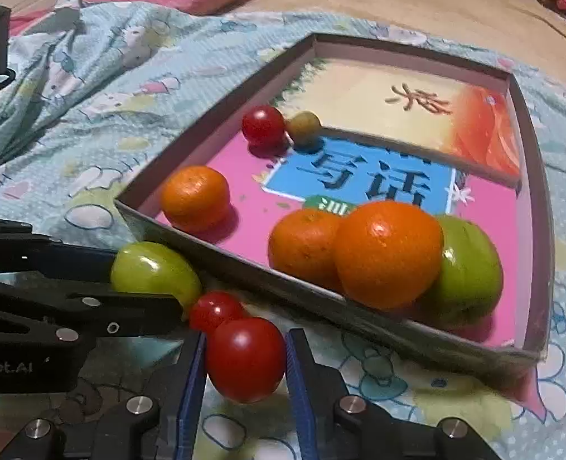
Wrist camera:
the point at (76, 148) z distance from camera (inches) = 11
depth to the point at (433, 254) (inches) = 4
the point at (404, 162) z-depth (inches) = 9
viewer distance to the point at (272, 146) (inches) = 9
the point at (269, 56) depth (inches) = 14
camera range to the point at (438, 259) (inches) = 4
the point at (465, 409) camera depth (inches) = 5
